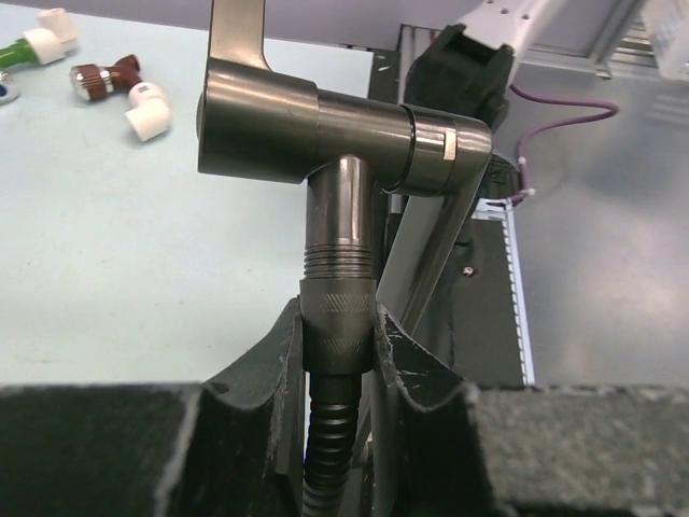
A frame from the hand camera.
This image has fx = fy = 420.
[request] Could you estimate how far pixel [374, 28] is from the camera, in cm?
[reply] The camera is 64.9 centimeters from pixel [374, 28].
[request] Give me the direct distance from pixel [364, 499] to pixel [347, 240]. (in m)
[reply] Close to 0.243 meters.
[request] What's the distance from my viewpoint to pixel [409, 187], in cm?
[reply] I'd say 13.2 centimeters.
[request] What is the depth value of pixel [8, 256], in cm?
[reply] Roughly 37.7 centimeters.
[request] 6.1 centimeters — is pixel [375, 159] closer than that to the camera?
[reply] no
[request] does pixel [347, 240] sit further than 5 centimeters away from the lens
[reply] yes
